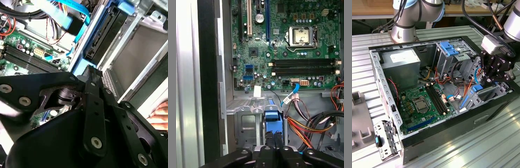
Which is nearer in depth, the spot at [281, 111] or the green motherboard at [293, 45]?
the spot at [281, 111]
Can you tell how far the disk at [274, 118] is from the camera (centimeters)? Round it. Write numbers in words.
eighteen centimetres
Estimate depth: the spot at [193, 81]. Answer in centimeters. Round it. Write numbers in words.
thirty-four centimetres
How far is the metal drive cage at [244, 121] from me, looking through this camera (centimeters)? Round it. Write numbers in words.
thirty-four centimetres
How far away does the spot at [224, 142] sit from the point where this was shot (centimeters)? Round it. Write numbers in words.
seventeen centimetres
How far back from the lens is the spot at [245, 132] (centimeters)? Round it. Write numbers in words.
thirty-four centimetres
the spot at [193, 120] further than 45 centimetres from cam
no
